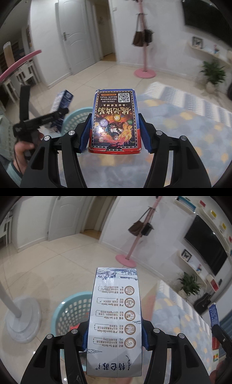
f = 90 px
Checking the point at 187,84 against the basket at 78,117, the farther from the camera turns out to be the point at 187,84.
Of the patterned blue rug at 181,123 and the point at 168,41, the camera is farther from the point at 168,41.
Measured from the camera, the farther of the milk carton at 62,104 and the point at 106,68 is the point at 106,68.
